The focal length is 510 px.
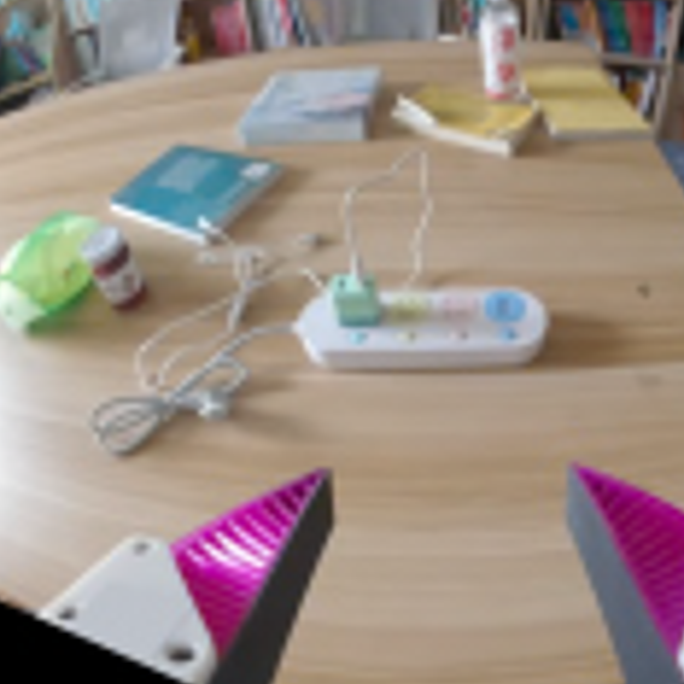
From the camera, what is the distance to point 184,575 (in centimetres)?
10.1

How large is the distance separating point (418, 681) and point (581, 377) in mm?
301

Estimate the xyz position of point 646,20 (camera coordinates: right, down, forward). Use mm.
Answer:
(1216, -1329, 1529)

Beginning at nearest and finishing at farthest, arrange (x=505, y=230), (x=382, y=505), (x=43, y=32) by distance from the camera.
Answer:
(x=382, y=505) → (x=505, y=230) → (x=43, y=32)

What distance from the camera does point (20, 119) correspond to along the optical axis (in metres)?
1.190

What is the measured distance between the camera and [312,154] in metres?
0.735

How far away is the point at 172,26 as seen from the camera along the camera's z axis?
1.719 meters

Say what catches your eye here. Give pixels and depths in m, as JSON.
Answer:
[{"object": "power strip", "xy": [429, 324], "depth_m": 0.459}]

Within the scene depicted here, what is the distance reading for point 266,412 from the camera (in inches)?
18.26

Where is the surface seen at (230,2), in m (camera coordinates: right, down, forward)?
(-0.546, -1.399, 1.794)

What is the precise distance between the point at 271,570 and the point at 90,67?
265.8cm

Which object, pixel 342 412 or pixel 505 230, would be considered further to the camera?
pixel 505 230

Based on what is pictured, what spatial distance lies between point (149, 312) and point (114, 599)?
0.520 m

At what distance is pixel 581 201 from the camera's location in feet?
1.924

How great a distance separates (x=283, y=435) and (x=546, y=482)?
22.5 centimetres

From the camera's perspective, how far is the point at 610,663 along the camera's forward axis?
0.270 metres

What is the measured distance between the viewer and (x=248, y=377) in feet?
1.610

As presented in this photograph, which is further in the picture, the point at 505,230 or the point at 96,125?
the point at 96,125
